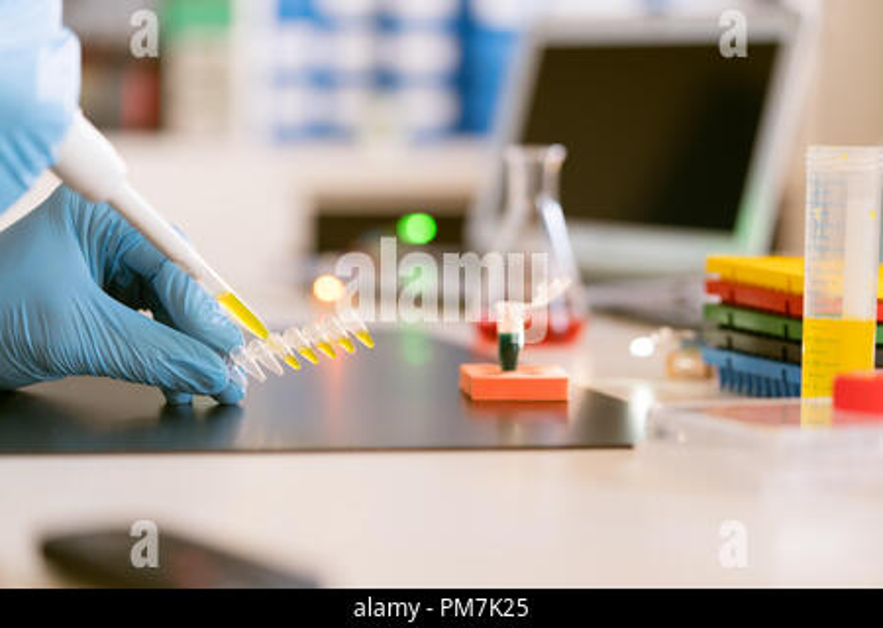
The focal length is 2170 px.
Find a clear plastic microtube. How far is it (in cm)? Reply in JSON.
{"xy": [299, 346], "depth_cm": 120.2}
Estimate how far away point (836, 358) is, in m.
1.104
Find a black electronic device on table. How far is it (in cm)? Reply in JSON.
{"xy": [161, 564], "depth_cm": 97.6}
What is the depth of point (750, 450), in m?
0.949
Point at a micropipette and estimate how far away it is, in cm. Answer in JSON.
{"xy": [114, 189], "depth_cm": 104.0}
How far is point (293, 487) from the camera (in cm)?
100.7
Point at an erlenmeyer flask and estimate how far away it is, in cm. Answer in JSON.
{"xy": [542, 228], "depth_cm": 154.5}
